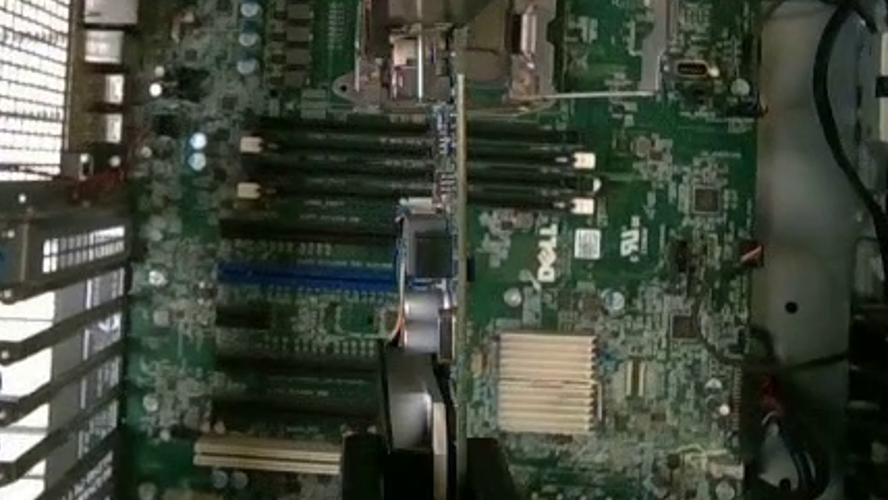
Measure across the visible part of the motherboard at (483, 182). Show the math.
Real span ≈ 28.6 cm
Opposite edges: (133, 182), (754, 182)
Span in the image = 754 − 133 = 621 px
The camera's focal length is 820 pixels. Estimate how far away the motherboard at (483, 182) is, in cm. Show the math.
Distance from the camera = focal length × real span / span in the image = 820 × 28.6 / 621 = 37.8 cm
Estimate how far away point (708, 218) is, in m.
0.370
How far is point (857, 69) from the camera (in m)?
0.362
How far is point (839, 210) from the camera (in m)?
0.370
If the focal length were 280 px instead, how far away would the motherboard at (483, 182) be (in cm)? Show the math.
Distance from the camera = focal length × real span / span in the image = 280 × 28.6 / 621 = 12.9 cm
